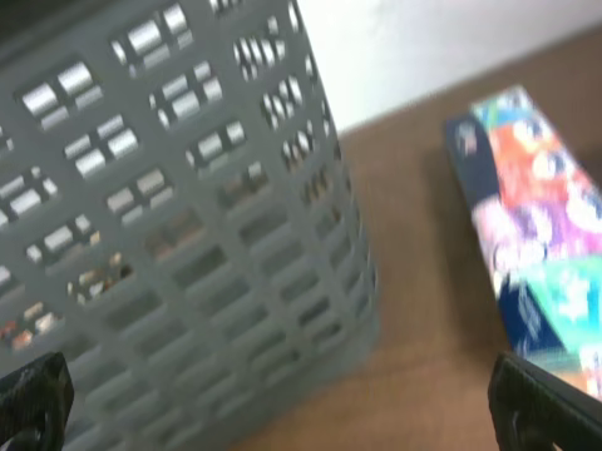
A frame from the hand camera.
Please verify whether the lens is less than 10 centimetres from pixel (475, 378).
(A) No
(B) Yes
(A) No

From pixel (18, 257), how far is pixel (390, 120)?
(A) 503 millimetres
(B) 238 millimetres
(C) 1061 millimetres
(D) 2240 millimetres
(A) 503 millimetres

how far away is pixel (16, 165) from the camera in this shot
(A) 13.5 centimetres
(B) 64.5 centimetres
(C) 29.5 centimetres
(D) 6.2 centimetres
(A) 13.5 centimetres

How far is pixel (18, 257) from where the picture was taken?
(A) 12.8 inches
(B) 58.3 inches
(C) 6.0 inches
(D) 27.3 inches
(C) 6.0 inches

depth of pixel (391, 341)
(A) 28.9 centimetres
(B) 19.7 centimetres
(A) 28.9 centimetres

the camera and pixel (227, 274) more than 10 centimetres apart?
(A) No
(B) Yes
(B) Yes

